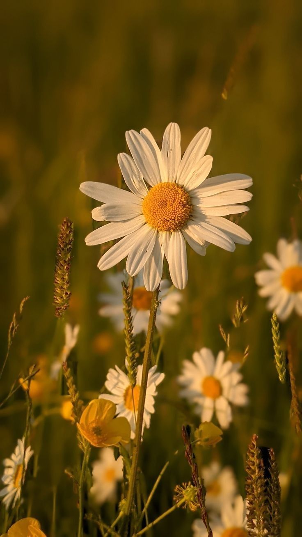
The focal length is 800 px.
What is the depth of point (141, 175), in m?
0.250
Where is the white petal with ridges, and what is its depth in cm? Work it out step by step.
Position in the image: (171, 150)
Edge pixels: (170, 181), (171, 123)
Span in pixels = √((171 - 170)² + (181 - 123)²) = 58 px
Physical span ≈ 1.8 cm
Distance from the camera = focal length × physical span / span in pixels = 800 × 1.8 / 58 = 24.8 cm
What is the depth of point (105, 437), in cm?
24.3
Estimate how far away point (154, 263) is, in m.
0.237
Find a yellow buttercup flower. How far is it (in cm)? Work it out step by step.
Position in the image: (103, 425)
Edge pixels: (84, 409), (127, 443)
Span in pixels = √((127 - 84)² + (443 - 409)²) = 55 px
Physical span ≈ 1.6 cm
Distance from the camera = focal length × physical span / span in pixels = 800 × 1.6 / 55 = 23.3 cm
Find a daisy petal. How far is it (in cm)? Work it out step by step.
Position in the image: (114, 231)
Edge pixels: (85, 241), (145, 220)
Span in pixels = √((145 - 85)² + (241 - 220)²) = 64 px
Physical span ≈ 1.9 cm
Distance from the camera = focal length × physical span / span in pixels = 800 × 1.9 / 64 = 23.8 cm
